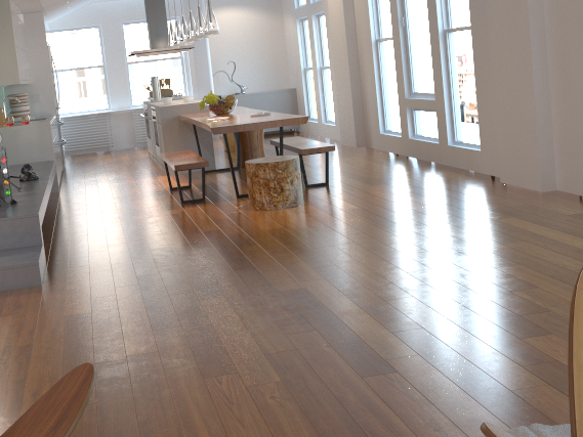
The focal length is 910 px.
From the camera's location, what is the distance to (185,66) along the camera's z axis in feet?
50.8

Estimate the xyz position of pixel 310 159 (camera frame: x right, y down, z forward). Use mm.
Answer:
(231, -719, 11013)

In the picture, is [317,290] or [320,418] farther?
[317,290]

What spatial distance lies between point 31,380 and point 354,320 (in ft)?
4.84

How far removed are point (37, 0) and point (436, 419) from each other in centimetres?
896

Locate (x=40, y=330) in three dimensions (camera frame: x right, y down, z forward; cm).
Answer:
(-128, 57, 458)

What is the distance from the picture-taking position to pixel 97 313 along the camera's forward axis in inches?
189

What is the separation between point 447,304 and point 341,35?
7754mm

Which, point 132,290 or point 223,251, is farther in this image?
point 223,251

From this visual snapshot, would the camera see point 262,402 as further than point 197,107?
No

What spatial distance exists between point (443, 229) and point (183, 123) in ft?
17.4

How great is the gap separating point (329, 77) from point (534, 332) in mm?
9690

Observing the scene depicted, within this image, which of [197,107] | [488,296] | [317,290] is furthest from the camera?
[197,107]

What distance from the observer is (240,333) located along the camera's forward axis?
4237mm

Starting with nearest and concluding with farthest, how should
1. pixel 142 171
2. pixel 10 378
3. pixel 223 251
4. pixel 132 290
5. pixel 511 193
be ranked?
pixel 10 378, pixel 132 290, pixel 223 251, pixel 511 193, pixel 142 171

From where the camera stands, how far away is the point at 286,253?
19.2 ft

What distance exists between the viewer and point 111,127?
1526 centimetres

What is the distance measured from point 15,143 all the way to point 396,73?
173 inches

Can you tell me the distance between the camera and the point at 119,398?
3.52m

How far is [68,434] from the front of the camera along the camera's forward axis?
2.06 meters

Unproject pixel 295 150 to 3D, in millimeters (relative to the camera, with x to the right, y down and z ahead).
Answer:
(37, -645, 8679)

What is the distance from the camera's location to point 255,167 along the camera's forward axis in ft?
24.8

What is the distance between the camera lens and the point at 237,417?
3252 mm
